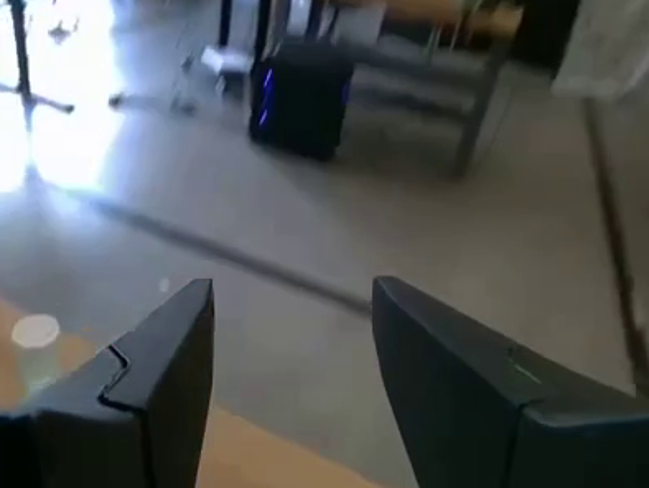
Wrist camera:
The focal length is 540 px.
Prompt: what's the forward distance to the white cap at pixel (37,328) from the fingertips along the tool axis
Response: 17.4 cm.

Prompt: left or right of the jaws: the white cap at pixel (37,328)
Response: Left.

